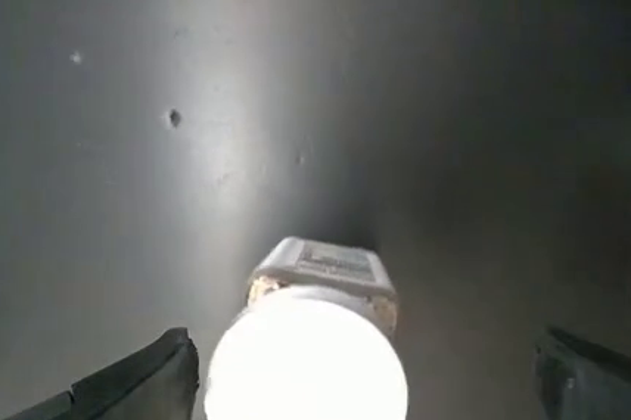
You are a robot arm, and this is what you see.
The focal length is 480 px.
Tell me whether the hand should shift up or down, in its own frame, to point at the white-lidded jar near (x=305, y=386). down
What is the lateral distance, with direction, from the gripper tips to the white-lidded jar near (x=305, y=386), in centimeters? left: 1.5 cm
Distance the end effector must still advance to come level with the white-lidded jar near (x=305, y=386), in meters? approximately 0.018 m
